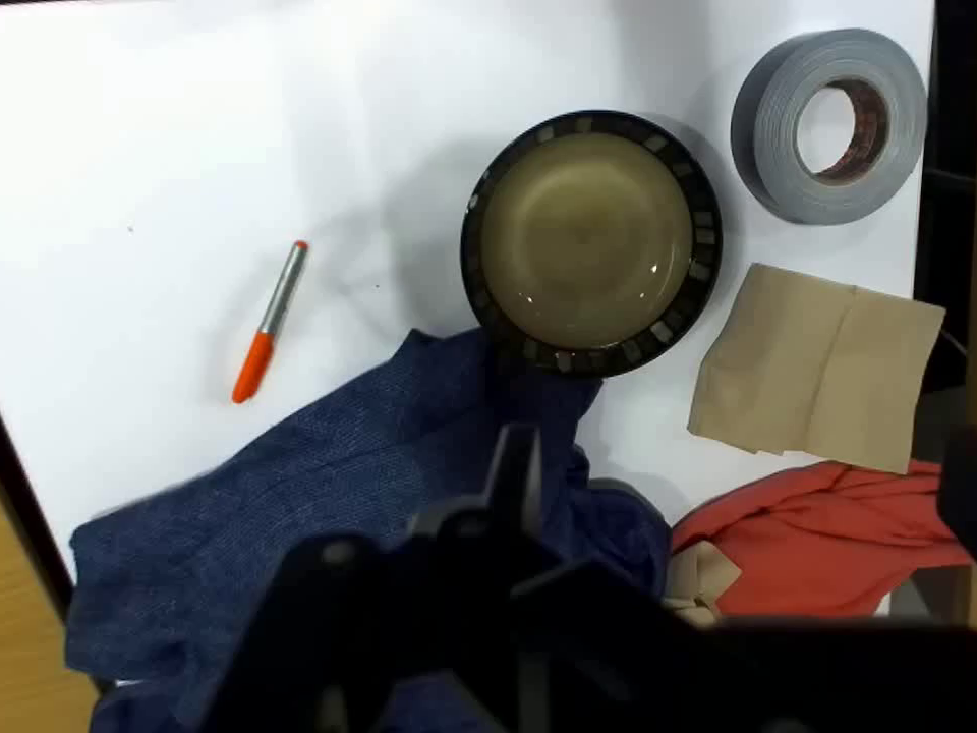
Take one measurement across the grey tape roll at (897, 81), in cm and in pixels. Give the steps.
Actual span: about 15.7 cm
Edge pixels: (731, 126), (926, 126)
Apparent span = 926 - 731 = 195 px
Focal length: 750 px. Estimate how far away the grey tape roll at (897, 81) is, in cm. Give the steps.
Distance from the camera = focal length * actual span / apparent span = 750 * 15.7 / 195 = 60.4 cm
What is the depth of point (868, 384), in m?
0.733
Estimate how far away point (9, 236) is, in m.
0.511
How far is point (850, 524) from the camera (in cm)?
73.5
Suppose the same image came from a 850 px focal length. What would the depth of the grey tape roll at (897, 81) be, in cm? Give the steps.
Distance from the camera = focal length * actual span / apparent span = 850 * 15.7 / 195 = 68.4 cm
